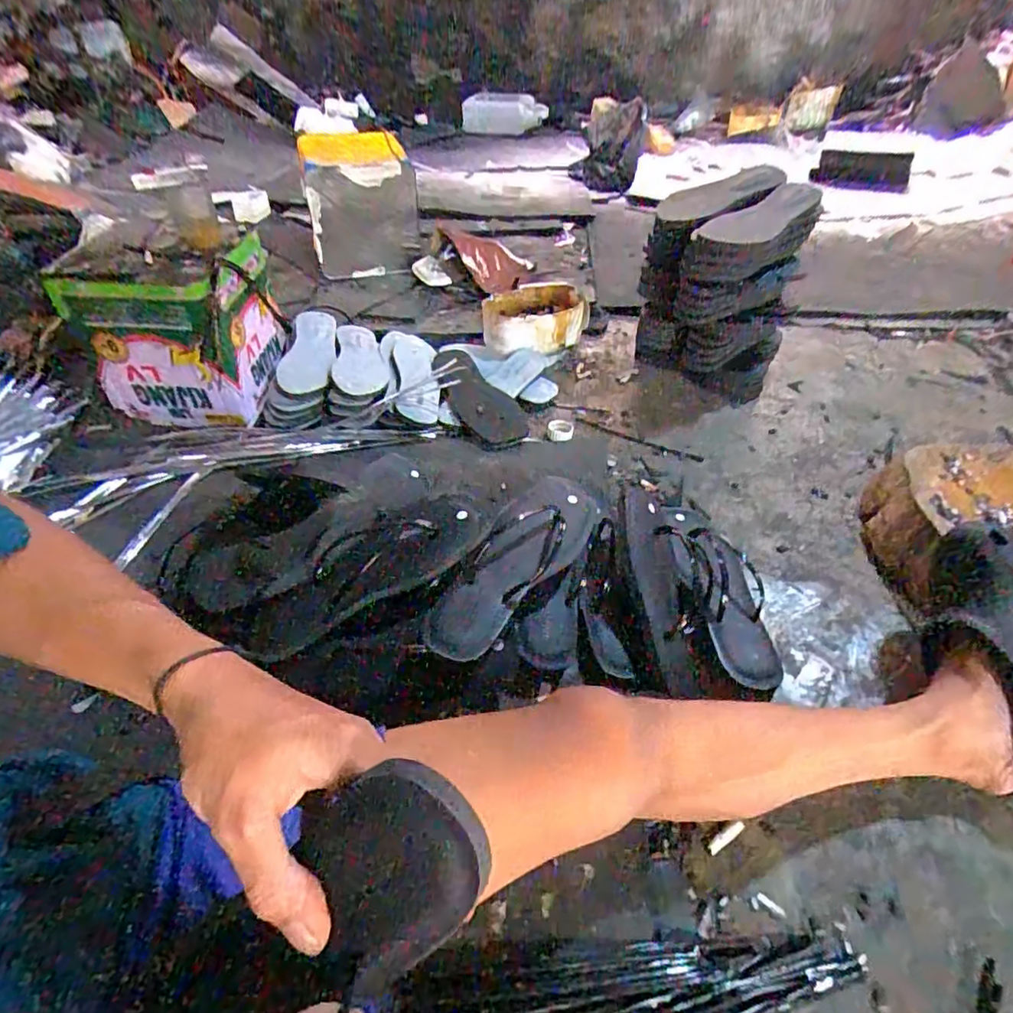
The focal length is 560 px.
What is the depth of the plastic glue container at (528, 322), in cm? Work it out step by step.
Opposite edges: (482, 318), (588, 318)
Actual span ≈ 20.8 cm
Span in the image = 588 - 482 = 106 px
Distance from the camera = focal length · actual span / span in the image = 560 · 20.8 / 106 = 109.9 cm
